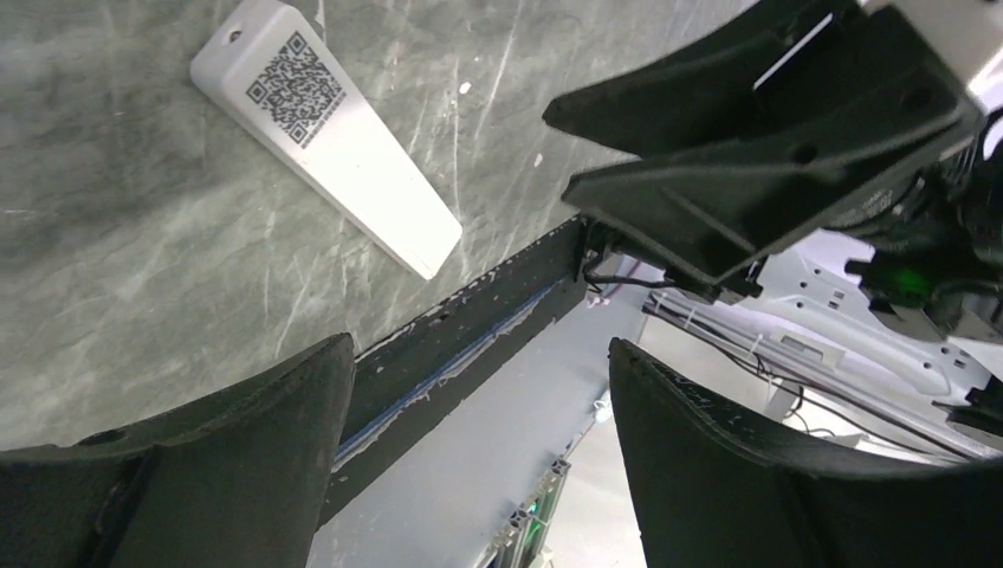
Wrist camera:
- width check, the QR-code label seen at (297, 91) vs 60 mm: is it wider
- No
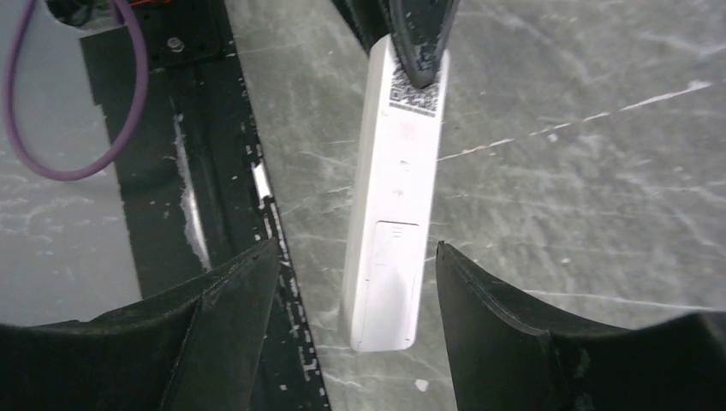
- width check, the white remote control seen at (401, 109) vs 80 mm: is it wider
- No
